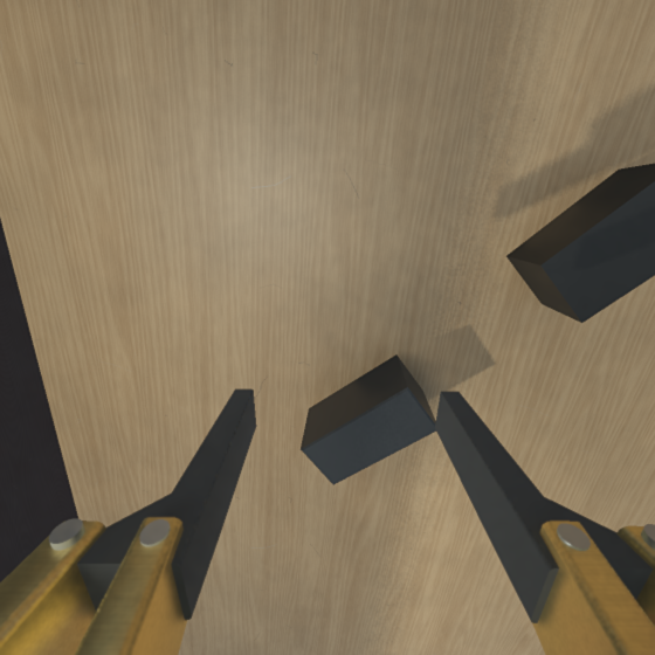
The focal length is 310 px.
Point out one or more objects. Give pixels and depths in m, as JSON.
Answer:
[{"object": "block", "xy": [594, 247], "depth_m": 0.156}]

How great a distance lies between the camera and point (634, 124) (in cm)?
16.9

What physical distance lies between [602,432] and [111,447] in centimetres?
39.2

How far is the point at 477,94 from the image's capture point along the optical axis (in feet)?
0.554

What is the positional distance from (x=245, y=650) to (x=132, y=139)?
51.2cm

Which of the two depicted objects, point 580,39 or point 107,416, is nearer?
point 580,39

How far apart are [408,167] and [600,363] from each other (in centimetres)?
18.6

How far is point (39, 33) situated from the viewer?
172 millimetres

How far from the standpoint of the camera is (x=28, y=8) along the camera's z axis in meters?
0.169

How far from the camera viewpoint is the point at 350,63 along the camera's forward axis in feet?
0.551

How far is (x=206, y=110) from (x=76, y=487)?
0.332m

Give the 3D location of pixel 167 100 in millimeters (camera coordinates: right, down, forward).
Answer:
(-91, -130, 179)

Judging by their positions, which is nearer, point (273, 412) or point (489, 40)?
point (489, 40)

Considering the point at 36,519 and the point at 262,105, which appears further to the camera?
the point at 36,519

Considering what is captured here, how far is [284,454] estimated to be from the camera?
26.0 cm

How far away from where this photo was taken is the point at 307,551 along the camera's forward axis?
297mm

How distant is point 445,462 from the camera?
0.828ft

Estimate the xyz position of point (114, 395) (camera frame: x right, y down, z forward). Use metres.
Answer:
(-0.170, 0.055, 0.251)
